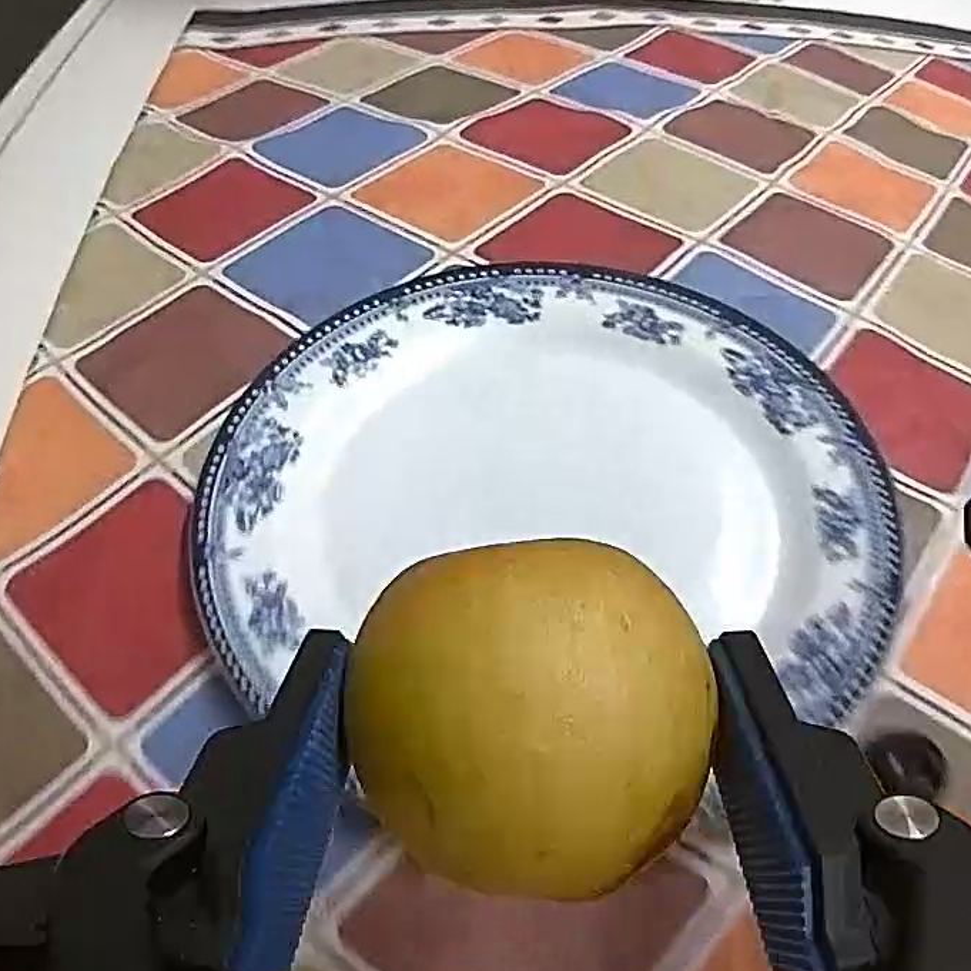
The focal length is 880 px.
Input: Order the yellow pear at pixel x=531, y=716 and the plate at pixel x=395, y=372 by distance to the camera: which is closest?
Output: the yellow pear
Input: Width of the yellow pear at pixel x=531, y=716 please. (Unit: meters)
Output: about 0.04 meters
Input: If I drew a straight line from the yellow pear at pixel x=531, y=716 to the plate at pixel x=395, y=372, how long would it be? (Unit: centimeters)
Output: about 23 centimeters
